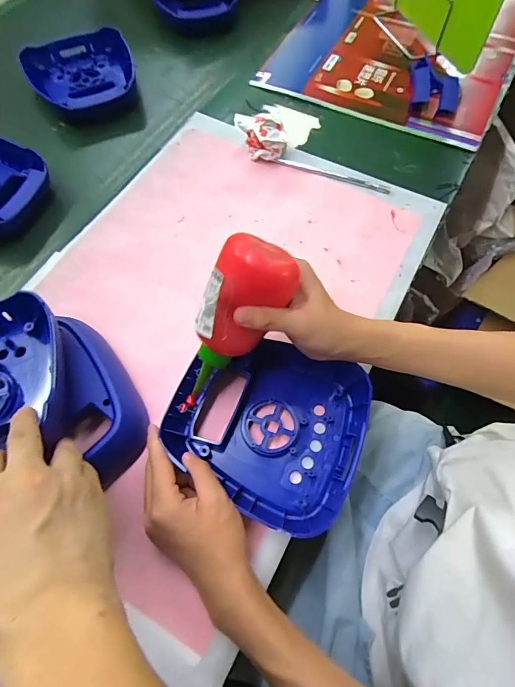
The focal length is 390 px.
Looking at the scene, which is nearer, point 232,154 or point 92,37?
point 232,154

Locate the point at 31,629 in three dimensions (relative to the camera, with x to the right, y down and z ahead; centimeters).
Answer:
(-10.8, 13.6, 18.6)

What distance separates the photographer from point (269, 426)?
394 mm

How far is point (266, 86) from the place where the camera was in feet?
2.095

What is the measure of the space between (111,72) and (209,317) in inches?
23.26

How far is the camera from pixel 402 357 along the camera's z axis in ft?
1.206

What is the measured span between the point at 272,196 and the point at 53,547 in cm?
47.5

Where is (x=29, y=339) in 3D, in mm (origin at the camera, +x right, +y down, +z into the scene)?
(-226, -4, 388)

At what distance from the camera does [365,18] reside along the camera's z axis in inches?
28.37

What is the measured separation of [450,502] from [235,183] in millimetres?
477

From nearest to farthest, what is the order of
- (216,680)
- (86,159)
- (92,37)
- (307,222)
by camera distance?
(216,680) < (307,222) < (86,159) < (92,37)

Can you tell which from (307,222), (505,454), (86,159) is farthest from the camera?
(86,159)

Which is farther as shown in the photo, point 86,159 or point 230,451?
point 86,159

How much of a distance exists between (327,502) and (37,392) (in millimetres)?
294

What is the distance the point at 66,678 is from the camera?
171 millimetres

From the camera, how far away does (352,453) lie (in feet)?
1.247

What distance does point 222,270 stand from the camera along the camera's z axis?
29.8cm

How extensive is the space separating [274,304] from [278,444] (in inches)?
5.72

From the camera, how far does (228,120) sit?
23.90 inches

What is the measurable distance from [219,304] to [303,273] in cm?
8.9

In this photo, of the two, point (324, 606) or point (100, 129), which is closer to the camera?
point (324, 606)

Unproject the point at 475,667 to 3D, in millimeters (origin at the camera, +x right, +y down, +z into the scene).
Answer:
(160, 239, 288)

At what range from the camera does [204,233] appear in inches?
20.17
